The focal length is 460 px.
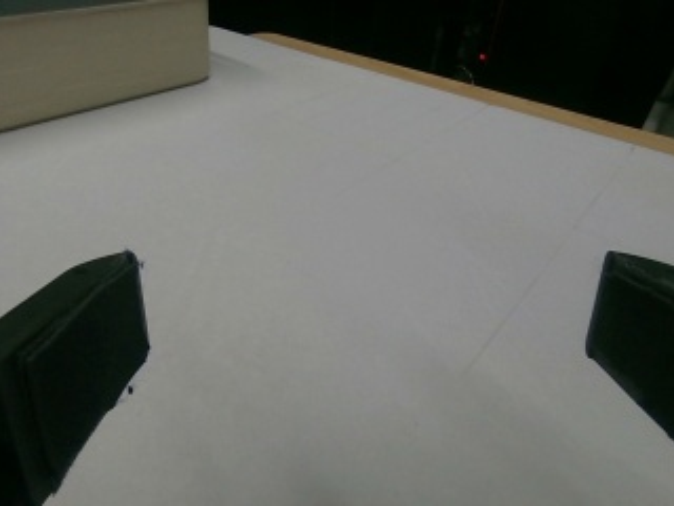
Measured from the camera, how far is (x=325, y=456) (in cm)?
14.6

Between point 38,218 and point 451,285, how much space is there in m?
0.22

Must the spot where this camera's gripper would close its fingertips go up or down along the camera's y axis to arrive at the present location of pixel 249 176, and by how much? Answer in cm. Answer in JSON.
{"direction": "up", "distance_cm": 5.5}

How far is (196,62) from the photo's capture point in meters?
0.41

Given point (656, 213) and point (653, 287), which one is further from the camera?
point (656, 213)

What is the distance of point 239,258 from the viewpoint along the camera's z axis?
222 mm

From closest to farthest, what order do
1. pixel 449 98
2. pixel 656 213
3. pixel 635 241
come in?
pixel 635 241 → pixel 656 213 → pixel 449 98

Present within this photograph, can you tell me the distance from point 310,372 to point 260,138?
0.21 meters

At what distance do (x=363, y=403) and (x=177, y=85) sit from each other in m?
0.35

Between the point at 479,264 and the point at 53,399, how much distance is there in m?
0.20

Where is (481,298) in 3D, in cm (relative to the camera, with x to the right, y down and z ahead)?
(6.5, 2.0, 20.8)

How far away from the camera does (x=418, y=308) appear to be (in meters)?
0.20

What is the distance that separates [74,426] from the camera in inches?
2.67

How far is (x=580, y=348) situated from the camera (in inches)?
7.37

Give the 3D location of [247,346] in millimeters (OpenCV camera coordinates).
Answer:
(-35, 37, 179)

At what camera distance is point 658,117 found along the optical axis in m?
1.39

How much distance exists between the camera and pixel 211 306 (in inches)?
7.71

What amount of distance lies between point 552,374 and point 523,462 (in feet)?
0.14

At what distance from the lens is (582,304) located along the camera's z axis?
0.21 metres

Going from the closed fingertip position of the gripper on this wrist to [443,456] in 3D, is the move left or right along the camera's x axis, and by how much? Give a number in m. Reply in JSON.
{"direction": "right", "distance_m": 0.028}

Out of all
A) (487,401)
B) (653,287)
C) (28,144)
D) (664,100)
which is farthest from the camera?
(664,100)

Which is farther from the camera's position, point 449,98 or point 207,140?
point 449,98

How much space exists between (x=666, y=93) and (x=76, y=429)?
1696 millimetres

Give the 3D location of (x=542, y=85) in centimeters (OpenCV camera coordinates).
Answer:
(72.9, -59.5, 163.2)

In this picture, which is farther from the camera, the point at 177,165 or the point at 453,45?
the point at 453,45

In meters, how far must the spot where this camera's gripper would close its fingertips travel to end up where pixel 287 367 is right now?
0.07

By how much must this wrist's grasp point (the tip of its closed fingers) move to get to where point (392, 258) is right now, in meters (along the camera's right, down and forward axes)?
(0.021, -0.004, 0.115)
